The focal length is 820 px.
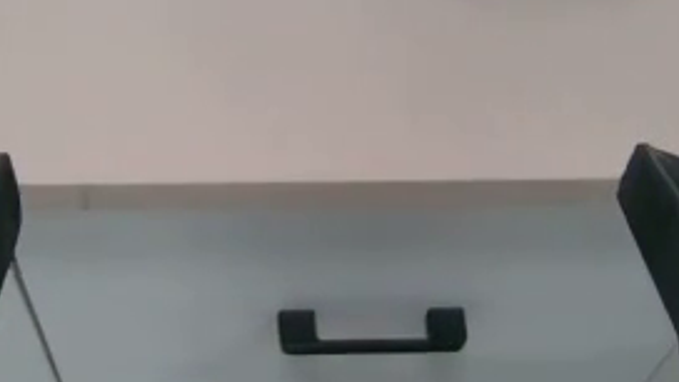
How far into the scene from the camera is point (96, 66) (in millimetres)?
389

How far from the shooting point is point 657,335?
513 millimetres

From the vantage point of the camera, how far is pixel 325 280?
43.3cm

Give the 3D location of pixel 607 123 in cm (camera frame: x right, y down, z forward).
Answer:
(12.5, -3.1, 39.6)

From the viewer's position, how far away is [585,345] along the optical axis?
1.692 ft

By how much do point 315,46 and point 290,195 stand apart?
3.65 inches

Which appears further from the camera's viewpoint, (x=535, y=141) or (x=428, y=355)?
(x=428, y=355)

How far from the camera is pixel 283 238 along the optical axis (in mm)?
399

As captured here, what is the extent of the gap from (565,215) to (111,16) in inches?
9.85

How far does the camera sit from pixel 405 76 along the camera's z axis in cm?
40.4

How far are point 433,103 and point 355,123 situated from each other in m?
0.04

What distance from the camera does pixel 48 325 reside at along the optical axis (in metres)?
0.45

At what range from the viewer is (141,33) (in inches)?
16.06

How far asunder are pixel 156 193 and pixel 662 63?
265 mm

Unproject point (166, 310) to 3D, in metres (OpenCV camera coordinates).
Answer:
(-0.097, 0.067, 0.444)

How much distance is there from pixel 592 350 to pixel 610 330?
0.02 meters

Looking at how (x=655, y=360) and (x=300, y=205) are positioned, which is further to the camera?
(x=655, y=360)

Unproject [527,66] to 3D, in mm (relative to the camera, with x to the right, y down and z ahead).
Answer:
(93, -62, 419)

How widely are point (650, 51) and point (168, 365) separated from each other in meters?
0.33

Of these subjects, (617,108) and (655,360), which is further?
(655,360)

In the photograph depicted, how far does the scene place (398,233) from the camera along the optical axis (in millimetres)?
406
